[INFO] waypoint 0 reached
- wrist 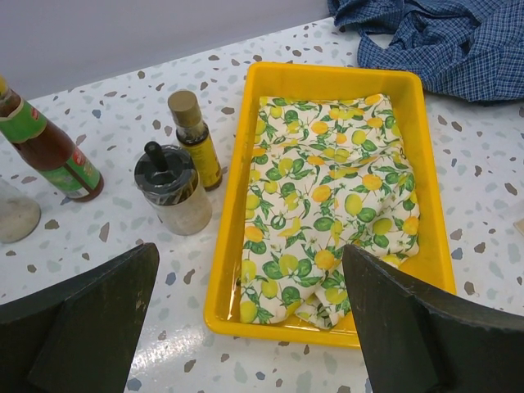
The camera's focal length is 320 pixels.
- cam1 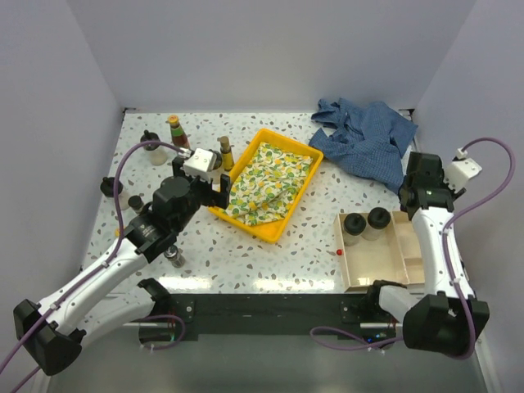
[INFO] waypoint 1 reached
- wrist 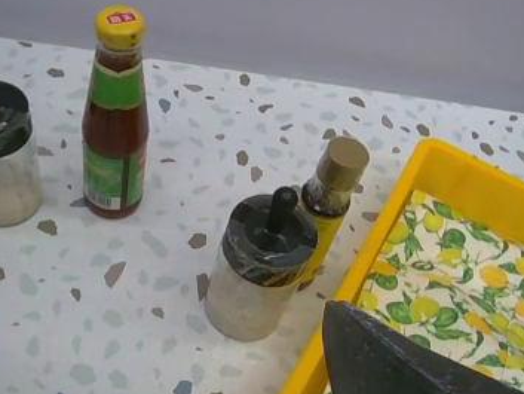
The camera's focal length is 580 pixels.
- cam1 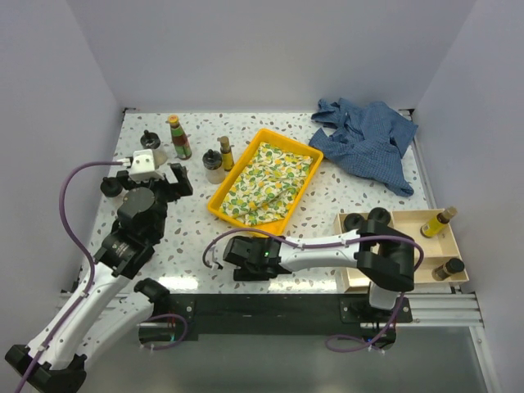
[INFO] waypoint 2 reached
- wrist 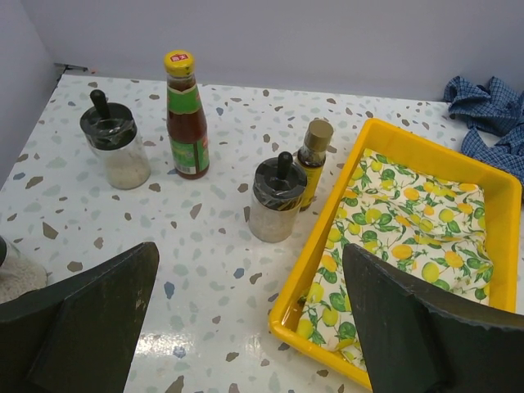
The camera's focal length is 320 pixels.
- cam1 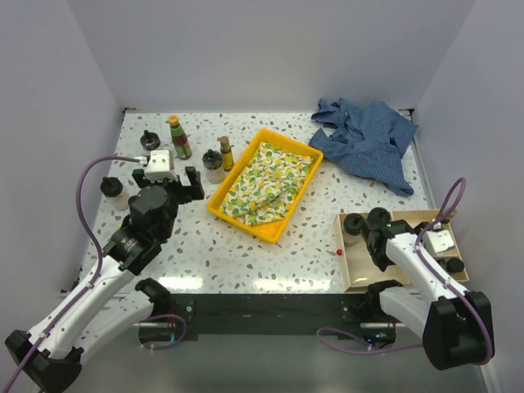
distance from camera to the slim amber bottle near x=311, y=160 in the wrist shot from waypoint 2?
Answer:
39 centimeters
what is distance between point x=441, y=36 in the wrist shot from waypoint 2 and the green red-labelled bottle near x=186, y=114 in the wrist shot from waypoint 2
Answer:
50 centimeters
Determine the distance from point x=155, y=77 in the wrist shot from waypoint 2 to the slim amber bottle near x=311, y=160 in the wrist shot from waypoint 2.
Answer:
43 centimeters
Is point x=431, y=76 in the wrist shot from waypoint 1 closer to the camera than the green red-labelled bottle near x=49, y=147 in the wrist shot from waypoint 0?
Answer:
No
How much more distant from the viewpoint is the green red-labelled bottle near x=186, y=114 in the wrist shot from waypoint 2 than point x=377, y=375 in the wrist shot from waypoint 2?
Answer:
28 centimeters
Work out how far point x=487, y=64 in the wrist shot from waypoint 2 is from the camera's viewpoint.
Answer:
63 centimeters
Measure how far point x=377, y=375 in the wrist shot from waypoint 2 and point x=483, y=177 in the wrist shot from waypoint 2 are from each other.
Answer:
49 centimeters
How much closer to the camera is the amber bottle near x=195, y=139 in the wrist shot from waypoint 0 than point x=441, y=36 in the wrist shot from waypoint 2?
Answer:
23 centimeters
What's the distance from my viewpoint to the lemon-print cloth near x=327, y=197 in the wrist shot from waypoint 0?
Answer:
37 centimeters
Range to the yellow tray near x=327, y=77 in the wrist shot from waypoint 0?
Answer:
47 centimeters
